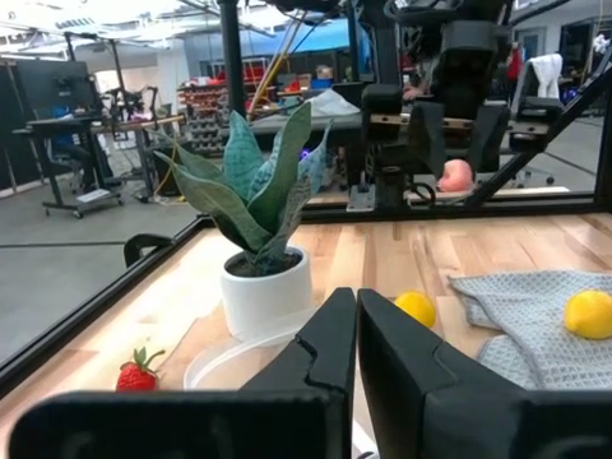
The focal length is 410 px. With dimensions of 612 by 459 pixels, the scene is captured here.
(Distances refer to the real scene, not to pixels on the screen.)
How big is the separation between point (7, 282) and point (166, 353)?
2.767 meters

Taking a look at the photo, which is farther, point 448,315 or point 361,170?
point 361,170

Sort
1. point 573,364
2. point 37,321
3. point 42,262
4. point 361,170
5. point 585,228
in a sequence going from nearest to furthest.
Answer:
point 573,364 < point 585,228 < point 361,170 < point 37,321 < point 42,262

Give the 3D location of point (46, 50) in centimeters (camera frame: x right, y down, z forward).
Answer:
(-289.2, -199.8, 465.8)

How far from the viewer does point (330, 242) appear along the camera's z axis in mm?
651

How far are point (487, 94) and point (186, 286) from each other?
0.407 metres

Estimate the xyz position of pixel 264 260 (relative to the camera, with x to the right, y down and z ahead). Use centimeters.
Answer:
(-4.2, 3.2, 41.8)

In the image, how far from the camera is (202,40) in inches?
183.32

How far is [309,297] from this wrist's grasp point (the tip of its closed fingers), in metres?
0.317

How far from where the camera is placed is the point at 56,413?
0.036 m

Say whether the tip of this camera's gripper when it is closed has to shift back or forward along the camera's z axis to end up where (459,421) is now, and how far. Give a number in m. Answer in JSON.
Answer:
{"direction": "back", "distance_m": 0.063}

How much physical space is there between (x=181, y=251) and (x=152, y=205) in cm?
337.7

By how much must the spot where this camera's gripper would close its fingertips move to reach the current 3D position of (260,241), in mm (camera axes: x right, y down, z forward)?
(-56, -9, 290)

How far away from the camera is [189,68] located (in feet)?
15.603

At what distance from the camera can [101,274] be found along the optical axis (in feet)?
8.292

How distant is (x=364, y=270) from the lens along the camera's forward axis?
549 mm

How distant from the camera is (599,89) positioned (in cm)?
61.9

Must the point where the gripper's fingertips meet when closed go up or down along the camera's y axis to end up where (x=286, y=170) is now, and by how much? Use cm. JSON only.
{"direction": "up", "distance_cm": 7.4}

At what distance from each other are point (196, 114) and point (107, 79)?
1381 mm

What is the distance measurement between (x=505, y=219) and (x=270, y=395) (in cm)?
71.1

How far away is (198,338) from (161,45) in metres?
5.010

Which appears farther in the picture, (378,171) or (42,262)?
(42,262)

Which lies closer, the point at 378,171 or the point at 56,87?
the point at 378,171

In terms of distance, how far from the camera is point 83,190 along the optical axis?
3960 mm

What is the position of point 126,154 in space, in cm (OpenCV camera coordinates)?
(-172.7, -71.9, 402.4)

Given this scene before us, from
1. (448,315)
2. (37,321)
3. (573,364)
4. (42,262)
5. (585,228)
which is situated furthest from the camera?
(42,262)

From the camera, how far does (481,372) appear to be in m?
0.061
